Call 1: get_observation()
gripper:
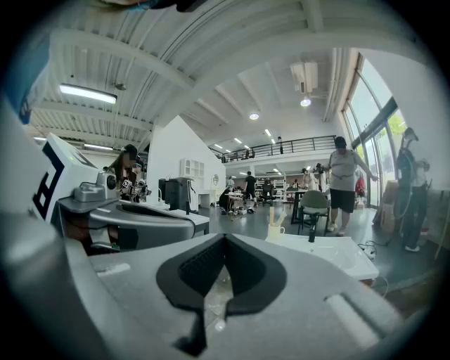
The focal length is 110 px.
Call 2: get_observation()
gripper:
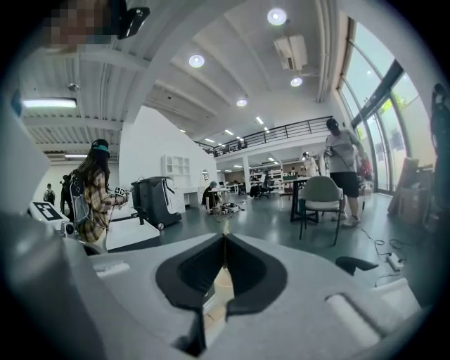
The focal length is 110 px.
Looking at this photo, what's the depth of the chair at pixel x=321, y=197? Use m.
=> 0.89 m
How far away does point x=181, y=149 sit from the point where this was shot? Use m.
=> 3.77 m
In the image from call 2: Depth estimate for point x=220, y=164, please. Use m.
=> 7.51 m
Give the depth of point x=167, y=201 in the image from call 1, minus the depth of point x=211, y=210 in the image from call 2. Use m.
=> -0.59 m
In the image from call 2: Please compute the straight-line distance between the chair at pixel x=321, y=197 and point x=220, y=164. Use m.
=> 6.90 m
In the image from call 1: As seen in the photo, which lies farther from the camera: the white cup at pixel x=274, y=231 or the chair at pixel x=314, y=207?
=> the chair
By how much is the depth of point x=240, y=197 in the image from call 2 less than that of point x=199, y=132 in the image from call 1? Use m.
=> 3.30 m
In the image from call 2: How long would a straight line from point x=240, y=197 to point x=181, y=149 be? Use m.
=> 3.36 m
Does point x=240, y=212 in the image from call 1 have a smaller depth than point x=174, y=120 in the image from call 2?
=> yep
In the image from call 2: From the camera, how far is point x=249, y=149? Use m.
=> 6.15 m
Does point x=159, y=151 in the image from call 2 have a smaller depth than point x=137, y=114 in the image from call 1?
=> nope
